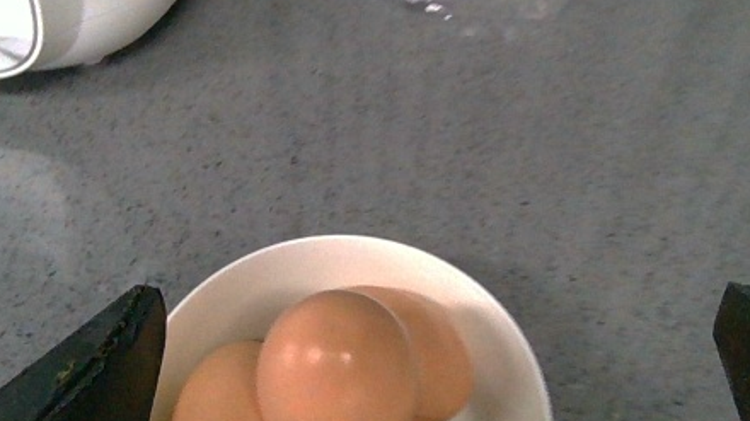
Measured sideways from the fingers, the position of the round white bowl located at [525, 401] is 36mm to the right.
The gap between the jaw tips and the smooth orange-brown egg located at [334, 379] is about 69mm.
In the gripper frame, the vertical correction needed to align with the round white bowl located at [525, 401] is 89mm down.
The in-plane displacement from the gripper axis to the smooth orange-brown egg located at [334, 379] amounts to 17mm to the left and 56mm down.
